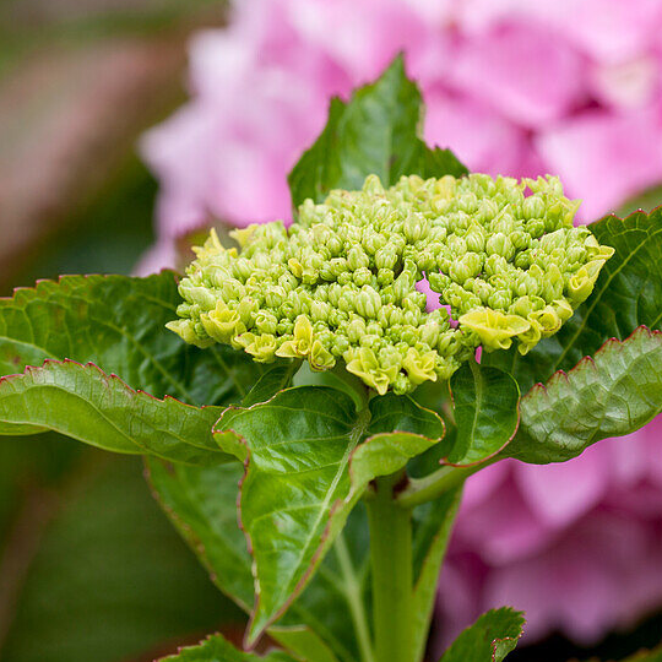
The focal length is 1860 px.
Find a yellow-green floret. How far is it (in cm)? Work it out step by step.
Position in the image: (381, 272)
Edges: (179, 309), (608, 248)
Span in pixels = sqrt((608 - 179)^2 + (309 - 248)^2) = 433 px
True span ≈ 5.2 cm
Depth = focal length * true span / span in pixels = 1860 * 5.2 / 433 = 22.3 cm
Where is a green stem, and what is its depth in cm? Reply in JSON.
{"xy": [390, 606], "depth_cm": 24.1}
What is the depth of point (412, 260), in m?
0.226
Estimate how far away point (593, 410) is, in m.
0.220
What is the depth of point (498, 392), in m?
0.223
